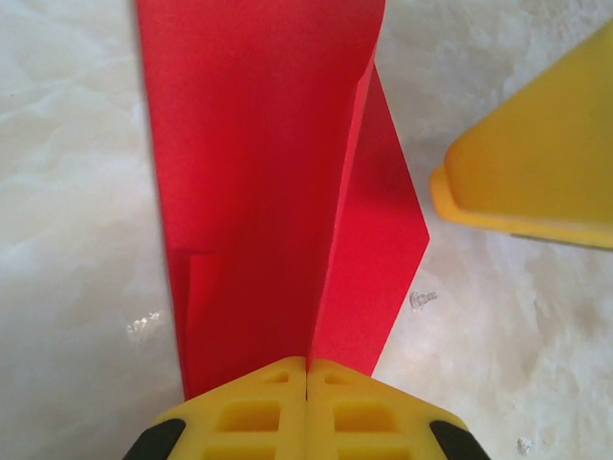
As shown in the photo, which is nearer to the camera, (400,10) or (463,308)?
(463,308)

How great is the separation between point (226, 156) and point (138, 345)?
0.183 feet

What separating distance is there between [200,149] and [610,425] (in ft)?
0.714

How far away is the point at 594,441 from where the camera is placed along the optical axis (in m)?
0.172

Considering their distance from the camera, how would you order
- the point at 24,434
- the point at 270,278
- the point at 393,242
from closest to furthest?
1. the point at 24,434
2. the point at 270,278
3. the point at 393,242

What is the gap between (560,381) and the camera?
17.1cm

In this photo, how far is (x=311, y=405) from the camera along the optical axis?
0.226ft

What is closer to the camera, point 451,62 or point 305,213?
point 305,213

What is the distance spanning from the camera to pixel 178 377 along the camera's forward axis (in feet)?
0.306

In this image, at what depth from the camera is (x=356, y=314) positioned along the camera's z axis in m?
0.124

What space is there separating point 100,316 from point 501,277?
15.4 cm

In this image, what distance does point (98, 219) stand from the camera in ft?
0.308

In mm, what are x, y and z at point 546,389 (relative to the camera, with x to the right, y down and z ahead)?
(101, 67, 164)

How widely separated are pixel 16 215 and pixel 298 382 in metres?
0.071

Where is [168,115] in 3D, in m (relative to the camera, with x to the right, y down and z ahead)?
(-0.038, -0.032, 0.109)

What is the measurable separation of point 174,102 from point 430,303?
10.8cm

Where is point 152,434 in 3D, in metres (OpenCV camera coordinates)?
(-0.024, 0.031, 0.060)

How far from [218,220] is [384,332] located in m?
0.065

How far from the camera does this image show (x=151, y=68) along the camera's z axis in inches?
4.35

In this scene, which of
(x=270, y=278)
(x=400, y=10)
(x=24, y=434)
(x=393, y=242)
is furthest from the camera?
(x=400, y=10)

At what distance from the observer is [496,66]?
21.9cm

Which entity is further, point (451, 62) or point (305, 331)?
point (451, 62)

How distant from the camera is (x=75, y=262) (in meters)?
0.089
